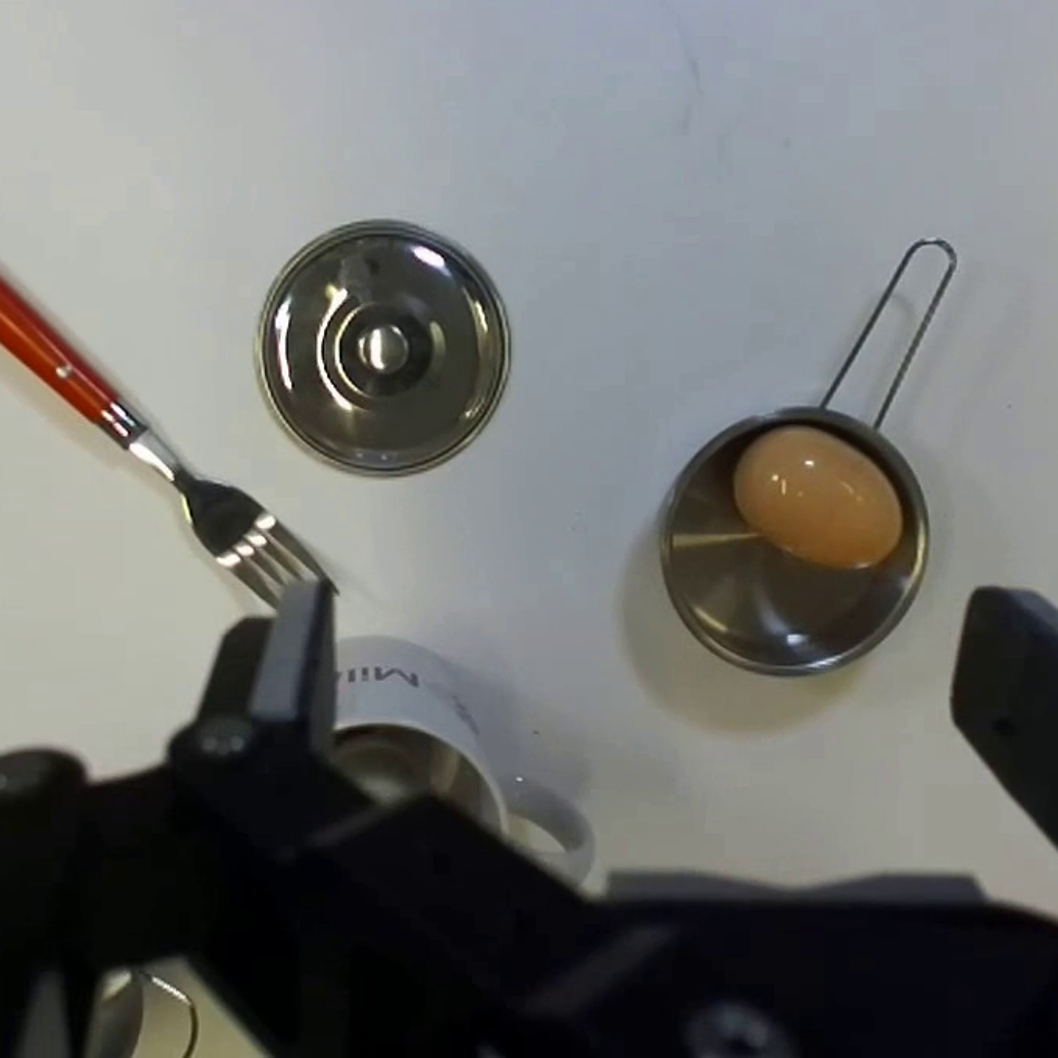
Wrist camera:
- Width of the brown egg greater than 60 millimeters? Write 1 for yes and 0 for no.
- 0
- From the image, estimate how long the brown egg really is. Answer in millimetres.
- 62 millimeters
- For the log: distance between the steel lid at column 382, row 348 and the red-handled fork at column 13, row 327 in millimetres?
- 131 millimeters
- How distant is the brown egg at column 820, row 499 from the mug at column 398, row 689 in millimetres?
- 162 millimeters
